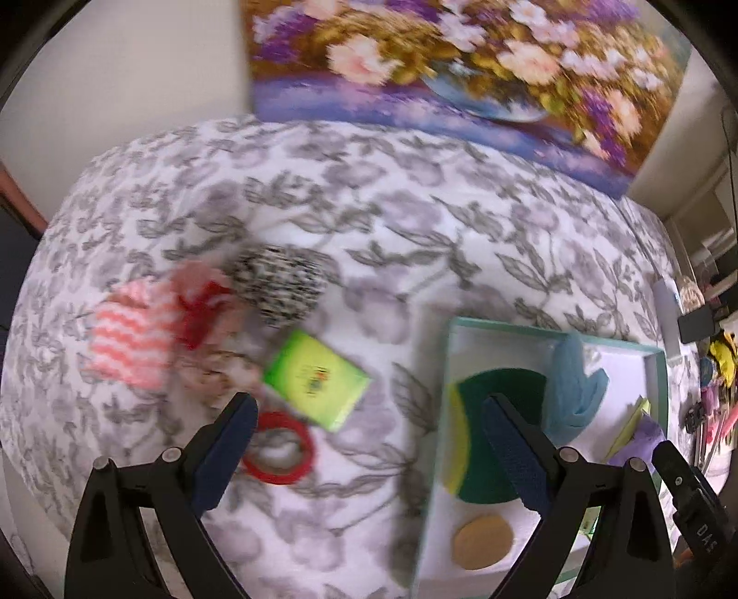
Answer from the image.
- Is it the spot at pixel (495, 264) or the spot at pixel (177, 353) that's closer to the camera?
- The spot at pixel (177, 353).
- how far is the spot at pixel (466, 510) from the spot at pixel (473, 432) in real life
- About 7.2 cm.
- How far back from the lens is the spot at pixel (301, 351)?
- About 18.7 cm.
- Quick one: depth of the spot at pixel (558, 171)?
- About 30.1 cm.
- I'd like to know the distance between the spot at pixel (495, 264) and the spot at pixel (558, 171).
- About 23.5 cm.
